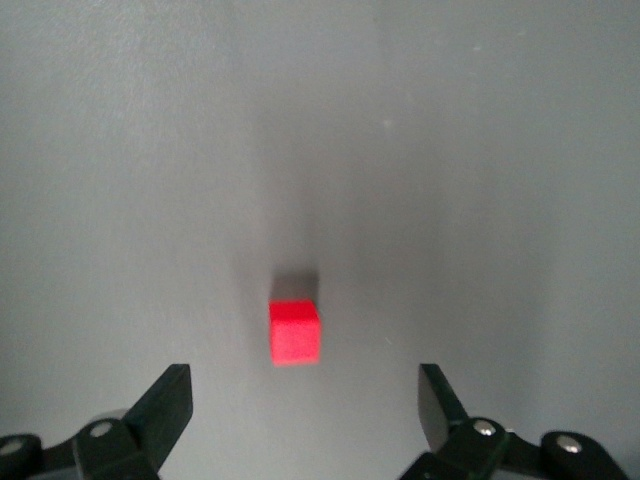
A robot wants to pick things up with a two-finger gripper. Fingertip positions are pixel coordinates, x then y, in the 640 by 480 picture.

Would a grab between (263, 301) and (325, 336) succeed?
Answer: Yes

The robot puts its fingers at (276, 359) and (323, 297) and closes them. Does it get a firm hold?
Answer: Yes

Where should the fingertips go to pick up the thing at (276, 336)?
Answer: [[255, 328], [325, 323]]

